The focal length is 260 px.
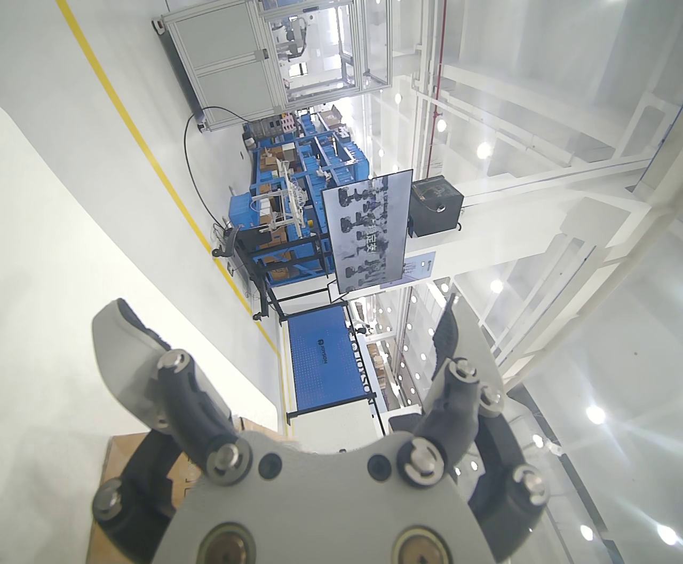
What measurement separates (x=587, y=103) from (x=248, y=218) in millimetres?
4943

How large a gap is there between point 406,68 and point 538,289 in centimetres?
488.0

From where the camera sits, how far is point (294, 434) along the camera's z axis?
3.074 meters

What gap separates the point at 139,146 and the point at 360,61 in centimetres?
245.3

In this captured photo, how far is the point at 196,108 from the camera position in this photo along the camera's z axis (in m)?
2.425

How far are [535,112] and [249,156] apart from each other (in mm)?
4817

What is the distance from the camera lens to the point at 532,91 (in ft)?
12.025

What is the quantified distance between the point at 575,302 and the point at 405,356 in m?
3.595

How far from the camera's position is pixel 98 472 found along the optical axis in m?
0.244

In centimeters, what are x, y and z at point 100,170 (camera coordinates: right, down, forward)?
(-103.6, -53.0, 110.4)

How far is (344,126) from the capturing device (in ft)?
17.178

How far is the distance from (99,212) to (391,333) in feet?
19.972

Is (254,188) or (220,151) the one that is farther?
(254,188)

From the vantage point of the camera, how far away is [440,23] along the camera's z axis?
4.089 meters

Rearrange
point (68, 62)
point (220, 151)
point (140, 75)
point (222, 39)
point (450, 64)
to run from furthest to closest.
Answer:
point (450, 64), point (220, 151), point (222, 39), point (140, 75), point (68, 62)

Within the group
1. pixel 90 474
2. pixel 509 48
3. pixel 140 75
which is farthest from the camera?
pixel 509 48

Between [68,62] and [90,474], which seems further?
[68,62]

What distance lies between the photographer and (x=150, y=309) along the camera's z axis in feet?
1.276

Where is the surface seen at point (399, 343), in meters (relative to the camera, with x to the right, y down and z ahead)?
(1.840, 1.431, 6.394)

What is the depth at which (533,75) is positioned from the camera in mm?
3597

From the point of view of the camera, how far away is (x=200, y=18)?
1.897m

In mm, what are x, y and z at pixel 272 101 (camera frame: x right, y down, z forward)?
(-548, -1874, 2521)

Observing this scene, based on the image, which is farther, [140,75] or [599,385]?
[599,385]
